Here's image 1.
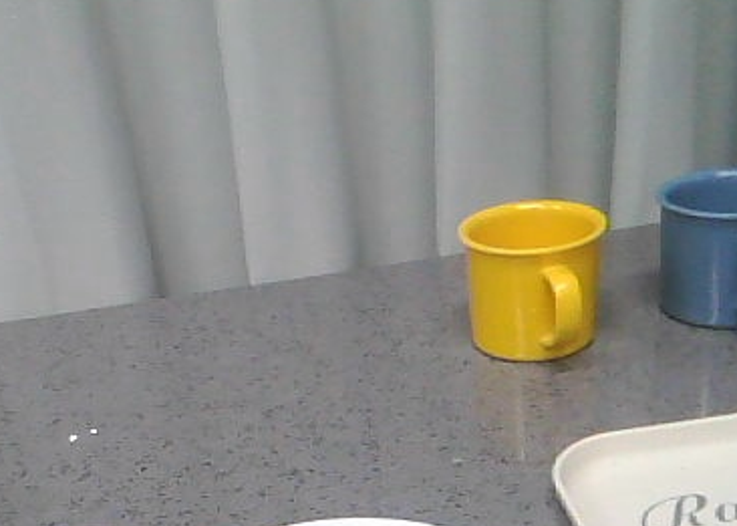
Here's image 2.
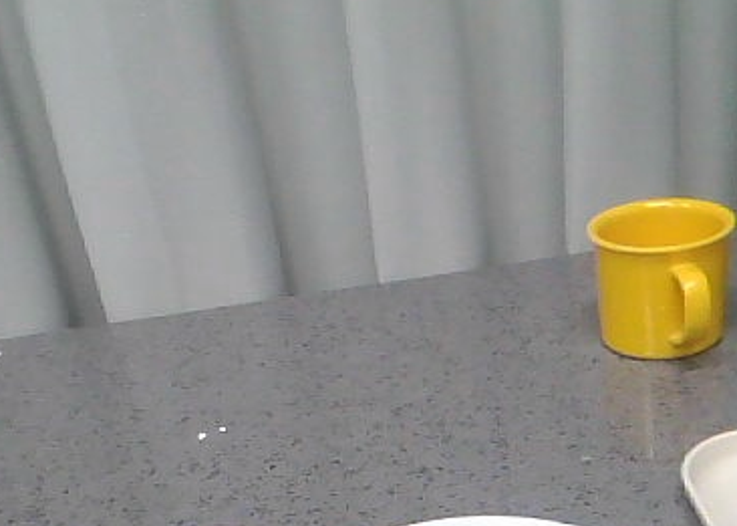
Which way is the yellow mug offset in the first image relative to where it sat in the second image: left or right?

left

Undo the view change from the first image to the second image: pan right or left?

right

